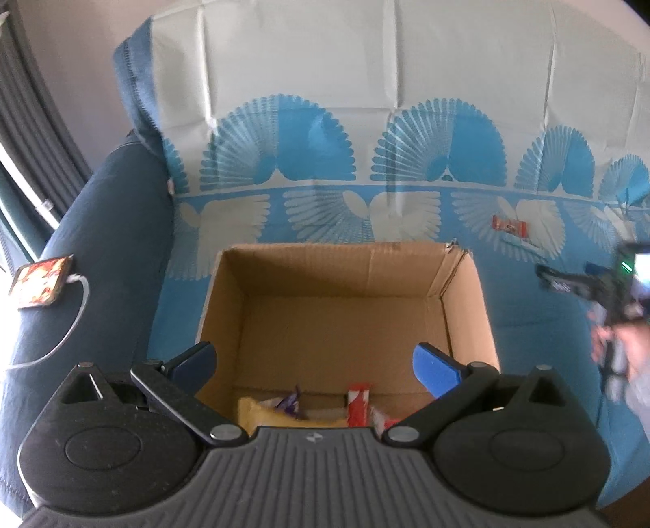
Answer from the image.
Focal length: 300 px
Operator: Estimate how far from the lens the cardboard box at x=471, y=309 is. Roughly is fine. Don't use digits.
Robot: twelve inches
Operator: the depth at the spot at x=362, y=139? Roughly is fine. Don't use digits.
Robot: eighteen inches
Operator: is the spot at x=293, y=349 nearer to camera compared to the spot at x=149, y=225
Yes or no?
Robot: yes
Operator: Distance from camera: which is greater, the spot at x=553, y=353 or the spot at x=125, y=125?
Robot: the spot at x=125, y=125
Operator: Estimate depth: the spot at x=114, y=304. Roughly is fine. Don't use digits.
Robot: fourteen inches
